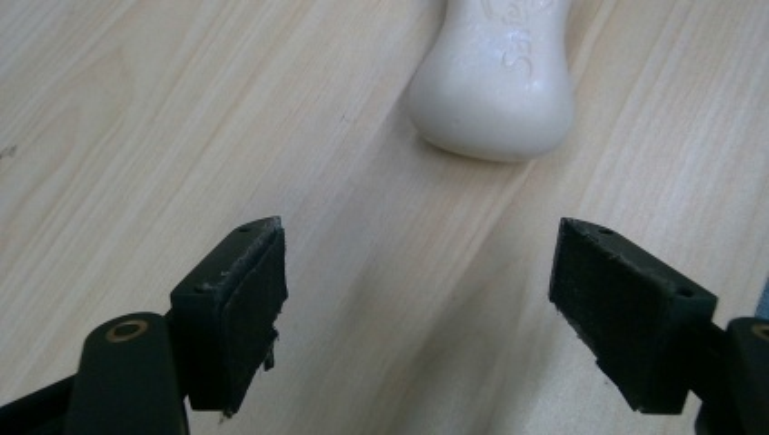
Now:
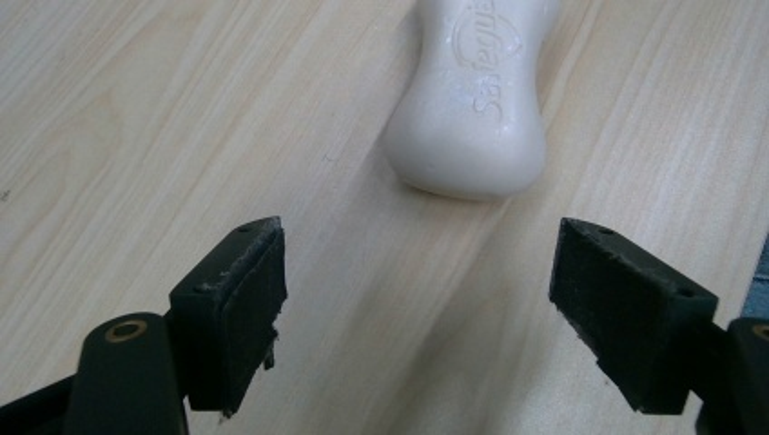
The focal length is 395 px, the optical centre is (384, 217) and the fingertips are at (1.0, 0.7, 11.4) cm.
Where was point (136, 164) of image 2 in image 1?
[148, 121]
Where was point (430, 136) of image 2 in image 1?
[457, 91]
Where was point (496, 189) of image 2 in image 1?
[522, 148]
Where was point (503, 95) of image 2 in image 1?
[533, 50]
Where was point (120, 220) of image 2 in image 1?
[131, 177]
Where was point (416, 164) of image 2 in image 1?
[440, 119]
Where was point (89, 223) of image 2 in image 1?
[99, 180]
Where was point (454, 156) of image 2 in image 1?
[481, 111]
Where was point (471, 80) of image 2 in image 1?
[500, 34]
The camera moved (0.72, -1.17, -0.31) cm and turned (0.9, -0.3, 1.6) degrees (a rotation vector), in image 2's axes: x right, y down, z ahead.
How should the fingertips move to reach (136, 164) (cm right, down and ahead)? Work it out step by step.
Same point in image 1: (148, 121)
Lens distortion: small
Corrected for the turn = (148, 121) rotated by (-0.9, 0.3, -1.6) degrees = (149, 134)
Parallax in y = 134 − 164 = -30 px
Pixels from centre = 134 − 217 = -83 px
Depth = (focal length × move down − pixels from centre × move ahead) / parallax = (395 × (-1.17) − (-83) × (-0.31)) / (-30) = (-462.15 − 25.73) / (-30) = -487.88 / (-30) = 16.3 cm
Right of the camera = (x − centre x) × depth / focal length = (136 − 384) × 16.3 / 395 = -10.2 cm
Down from the camera = (y − centre y) × depth / focal length = (164 − 217) × 16.3 / 395 = -2.2 cm
Offset = (right, down, depth) − fingertips = (-10.2, -2.2, 16.3) − (1.0, 0.7, 11.4) = (-11.2, -2.9, 4.9) cm
Between the fingers? no
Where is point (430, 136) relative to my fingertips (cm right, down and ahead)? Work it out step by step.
Same point in image 1: (457, 91)
Lens distortion: small
Corrected for the turn = (457, 91) rotated by (-0.9, 0.3, -1.6) degrees = (455, 96)
Parallax in y = 96 − 136 = -40 px
Pixels from centre = 96 − 217 = -121 px
Depth = (focal length × move down − pixels from centre × move ahead) / parallax = (395 × (-1.17) − (-121) × (-0.31)) / (-40) = (-462.15 − 37.51) / (-40) = -499.66 / (-40) = 12.5 cm
Right of the camera = (x − centre x) × depth / focal length = (430 − 384) × 12.5 / 395 = 1.5 cm
Down from the camera = (y − centre y) × depth / focal length = (136 − 217) × 12.5 / 395 = -2.6 cm
Offset = (right, down, depth) − fingertips = (1.5, -2.6, 12.5) − (1.0, 0.7, 11.4) = (0.5, -3.3, 1.1) cm
Between the fingers? no
